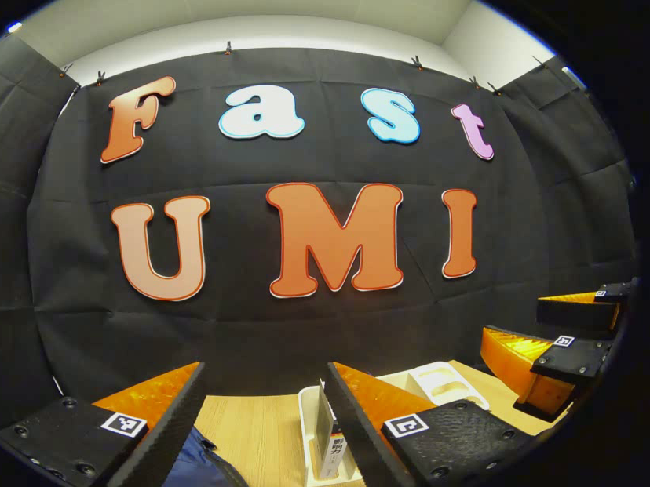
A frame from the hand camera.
Which object has the greater depth, the surface at (129, 281) or the surface at (352, 383)? Answer in a sentence.
Answer:
As for the surface at (129, 281) and the surface at (352, 383), the farther away is the surface at (129, 281).
Which object has the greater depth, the surface at (125, 219) or the surface at (446, 113)? Answer in a sentence.
Answer:
As for the surface at (125, 219) and the surface at (446, 113), the farther away is the surface at (446, 113).
Which object has the greater depth, the surface at (161, 367) or the surface at (280, 432)? Answer in a sentence.
Answer:
As for the surface at (161, 367) and the surface at (280, 432), the farther away is the surface at (161, 367).
